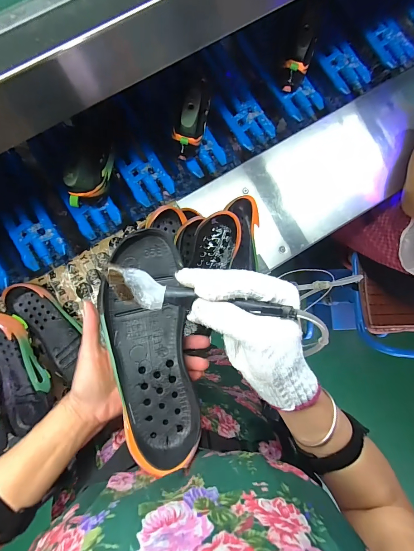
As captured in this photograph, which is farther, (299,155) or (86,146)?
(299,155)

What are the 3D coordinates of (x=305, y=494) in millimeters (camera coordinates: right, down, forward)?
(75, 167, 224)

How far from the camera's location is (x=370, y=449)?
320 millimetres

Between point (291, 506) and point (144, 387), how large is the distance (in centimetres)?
17.5

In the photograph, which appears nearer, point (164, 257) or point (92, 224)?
point (164, 257)

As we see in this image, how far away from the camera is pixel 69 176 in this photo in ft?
1.761

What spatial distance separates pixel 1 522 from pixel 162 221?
17.86 inches

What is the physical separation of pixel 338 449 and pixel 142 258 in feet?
0.947

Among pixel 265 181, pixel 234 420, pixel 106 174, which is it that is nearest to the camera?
pixel 234 420

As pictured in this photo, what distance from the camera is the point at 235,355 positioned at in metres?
0.285

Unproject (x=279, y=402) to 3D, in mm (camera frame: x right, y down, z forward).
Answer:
(69, 120, 276)

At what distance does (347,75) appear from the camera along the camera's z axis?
73.0 centimetres

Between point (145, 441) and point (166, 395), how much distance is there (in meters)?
0.048

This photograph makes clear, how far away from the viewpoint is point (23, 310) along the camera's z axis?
22.77 inches

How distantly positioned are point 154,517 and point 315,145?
141.6 centimetres

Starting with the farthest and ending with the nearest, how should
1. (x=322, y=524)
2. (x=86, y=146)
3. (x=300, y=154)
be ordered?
(x=300, y=154)
(x=86, y=146)
(x=322, y=524)

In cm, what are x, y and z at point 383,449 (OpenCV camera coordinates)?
(106.6, 105.2, 177.1)

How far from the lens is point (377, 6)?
31.34 inches

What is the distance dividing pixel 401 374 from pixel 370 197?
1.055 m

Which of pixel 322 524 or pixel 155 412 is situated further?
pixel 155 412

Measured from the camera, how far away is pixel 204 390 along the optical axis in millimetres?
437

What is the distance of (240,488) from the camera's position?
21.5 centimetres

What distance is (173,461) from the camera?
29.1cm
